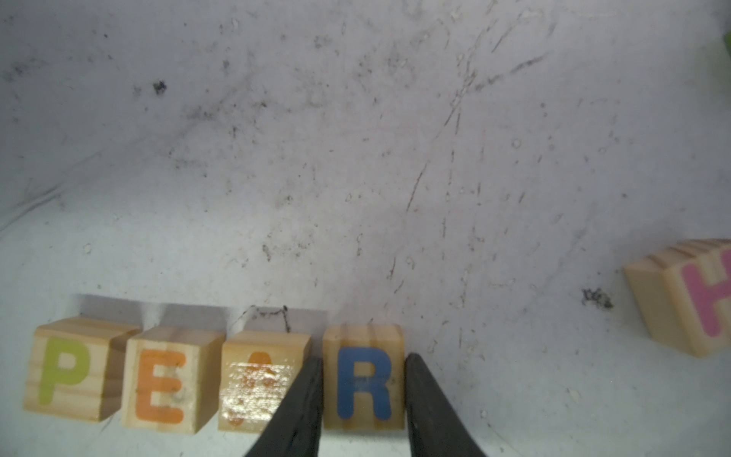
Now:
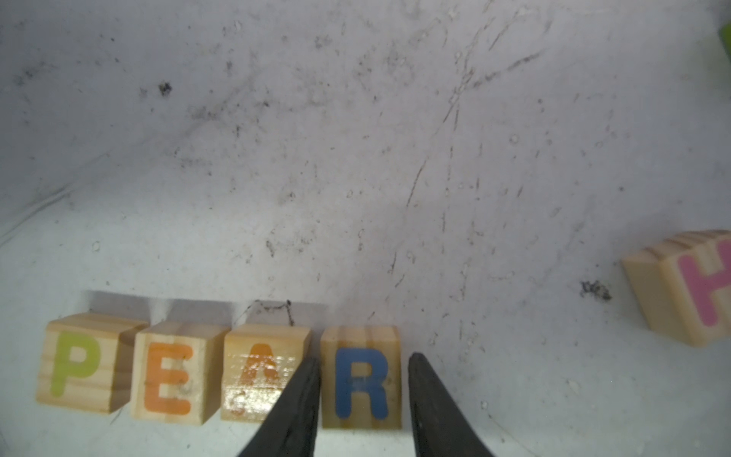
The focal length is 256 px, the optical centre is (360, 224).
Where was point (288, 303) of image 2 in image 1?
[284, 309]
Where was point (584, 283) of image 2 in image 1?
[585, 291]
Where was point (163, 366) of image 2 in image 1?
[156, 373]
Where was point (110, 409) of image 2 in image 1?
[100, 417]
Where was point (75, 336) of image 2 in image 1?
[64, 342]
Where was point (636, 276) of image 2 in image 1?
[638, 284]
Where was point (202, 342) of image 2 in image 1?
[196, 349]
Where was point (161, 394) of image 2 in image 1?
[153, 402]
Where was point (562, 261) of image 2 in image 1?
[563, 268]
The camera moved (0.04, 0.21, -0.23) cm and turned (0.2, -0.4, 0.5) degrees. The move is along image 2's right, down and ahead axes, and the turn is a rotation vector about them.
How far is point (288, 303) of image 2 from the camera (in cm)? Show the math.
Match in image 1: (284, 309)
Lens distortion: small
With the camera's turn undone = (284, 309) rotated by (-0.2, 0.4, -0.5) degrees = (287, 310)
Parallax in y = 310 - 303 = 7 px, too small to triangulate
Depth ≈ 11.0 cm
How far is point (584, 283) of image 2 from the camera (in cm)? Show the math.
Match in image 1: (585, 291)
Lens distortion: small
With the camera's turn undone = (585, 291) rotated by (-0.2, 0.4, -0.5) degrees = (589, 290)
Parallax in y = 290 - 283 = 7 px, too small to triangulate
Depth ≈ 10.5 cm
